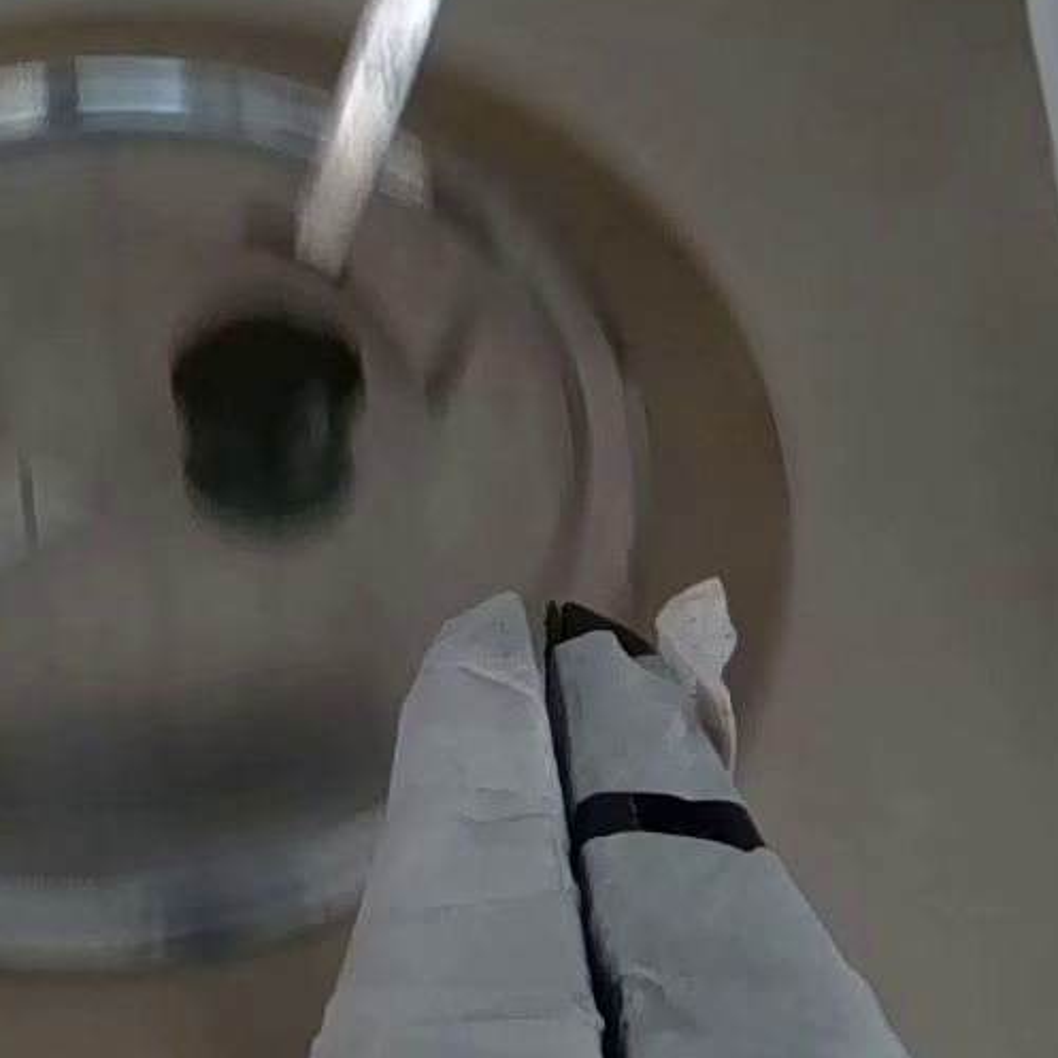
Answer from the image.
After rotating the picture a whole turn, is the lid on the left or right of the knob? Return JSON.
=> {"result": "left"}
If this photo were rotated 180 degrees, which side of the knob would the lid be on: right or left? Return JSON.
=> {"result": "right"}
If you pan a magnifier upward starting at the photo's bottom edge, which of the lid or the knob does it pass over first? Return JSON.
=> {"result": "the lid"}
